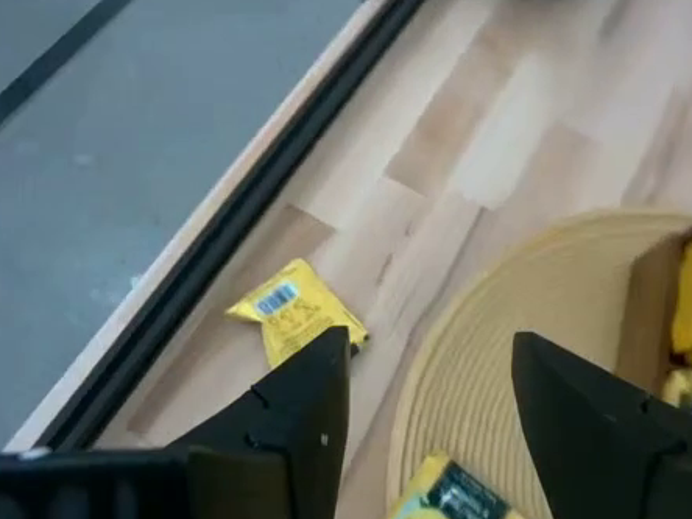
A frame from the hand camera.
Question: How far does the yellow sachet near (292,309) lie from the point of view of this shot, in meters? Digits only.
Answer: 0.320

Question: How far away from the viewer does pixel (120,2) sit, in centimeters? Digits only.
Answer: 157.5

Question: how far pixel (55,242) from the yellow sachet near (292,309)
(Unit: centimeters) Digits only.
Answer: 118.2

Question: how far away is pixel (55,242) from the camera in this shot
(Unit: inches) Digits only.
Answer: 50.8

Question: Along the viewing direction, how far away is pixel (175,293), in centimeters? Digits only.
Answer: 31.8

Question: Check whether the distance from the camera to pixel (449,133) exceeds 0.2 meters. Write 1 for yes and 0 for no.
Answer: 1

